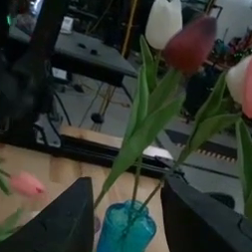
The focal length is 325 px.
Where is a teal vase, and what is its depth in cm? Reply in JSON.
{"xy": [125, 239], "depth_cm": 40.5}
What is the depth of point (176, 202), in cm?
9.2
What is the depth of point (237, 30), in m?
4.83
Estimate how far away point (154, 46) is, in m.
0.31
